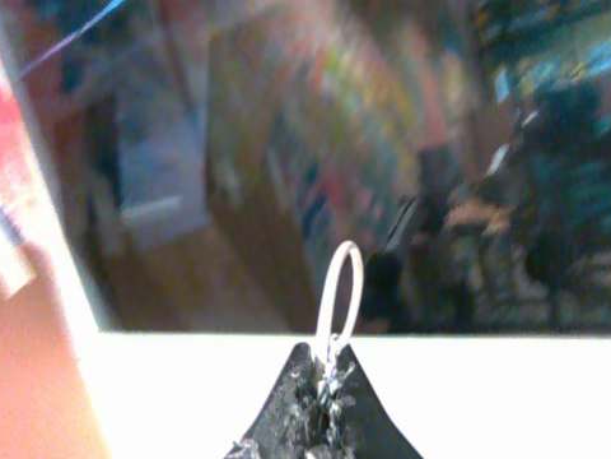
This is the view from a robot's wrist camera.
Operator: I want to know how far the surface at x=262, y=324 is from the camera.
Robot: about 63.6 cm
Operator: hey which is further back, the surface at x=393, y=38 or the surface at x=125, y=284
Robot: the surface at x=125, y=284
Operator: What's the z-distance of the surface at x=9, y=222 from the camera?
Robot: about 79.9 cm
